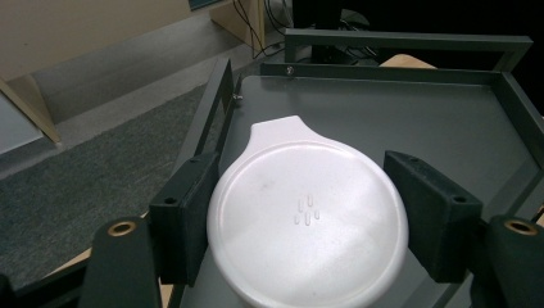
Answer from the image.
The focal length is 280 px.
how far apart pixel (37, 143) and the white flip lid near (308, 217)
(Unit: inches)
70.9 inches.

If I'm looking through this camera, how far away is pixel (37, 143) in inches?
55.7 inches.

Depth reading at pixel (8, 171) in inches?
51.3 inches.

